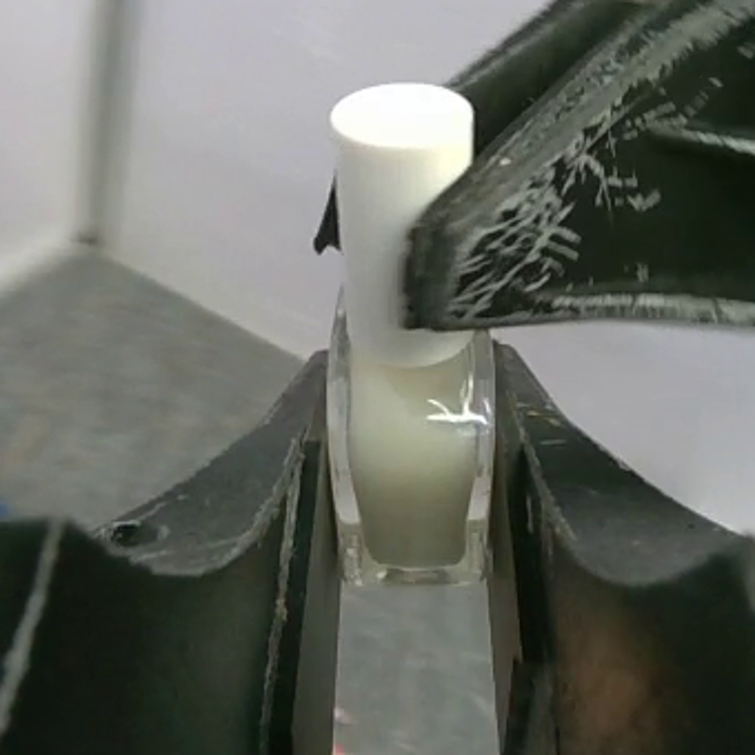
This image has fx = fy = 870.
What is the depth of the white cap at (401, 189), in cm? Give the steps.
Actual span ~ 3.3 cm
Edge pixels: (401, 85), (401, 365)
Span in the image = 365 - 85 = 280 px
Depth = focal length * actual span / span in the image = 870 * 3.3 / 280 = 10.3 cm
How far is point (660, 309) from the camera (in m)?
0.118
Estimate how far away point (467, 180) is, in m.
0.098
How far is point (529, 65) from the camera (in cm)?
10.7
